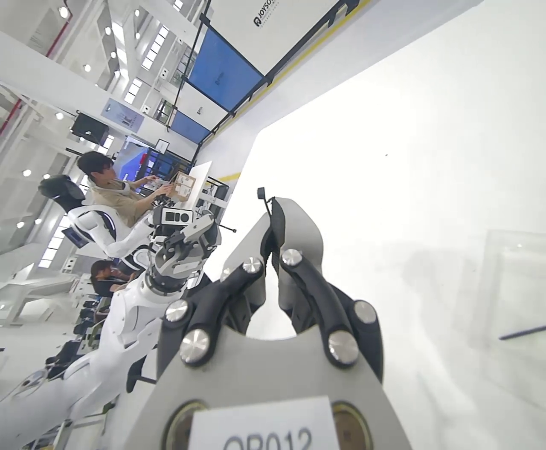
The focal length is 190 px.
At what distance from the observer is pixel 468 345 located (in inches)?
6.68

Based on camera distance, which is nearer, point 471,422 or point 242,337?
point 242,337

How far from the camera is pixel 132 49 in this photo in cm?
420.8

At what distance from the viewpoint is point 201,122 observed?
14.309 ft

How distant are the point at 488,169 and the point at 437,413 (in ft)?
0.79

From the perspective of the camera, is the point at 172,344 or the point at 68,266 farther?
the point at 68,266

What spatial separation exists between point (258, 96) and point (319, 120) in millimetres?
3305

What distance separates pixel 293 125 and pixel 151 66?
19.644 ft

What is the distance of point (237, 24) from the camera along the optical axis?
235.1cm

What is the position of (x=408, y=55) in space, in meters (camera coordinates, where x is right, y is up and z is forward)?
(0.213, 0.274, 0.335)

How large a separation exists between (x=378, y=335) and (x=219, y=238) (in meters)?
0.28

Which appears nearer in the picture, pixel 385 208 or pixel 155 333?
pixel 385 208

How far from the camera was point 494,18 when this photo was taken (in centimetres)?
24.7

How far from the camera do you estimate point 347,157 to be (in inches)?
14.19

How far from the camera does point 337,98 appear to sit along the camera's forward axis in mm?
448

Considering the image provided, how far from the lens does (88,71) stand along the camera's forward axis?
3.95 meters

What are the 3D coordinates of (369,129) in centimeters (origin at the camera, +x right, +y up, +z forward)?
(14.9, 14.7, 34.4)
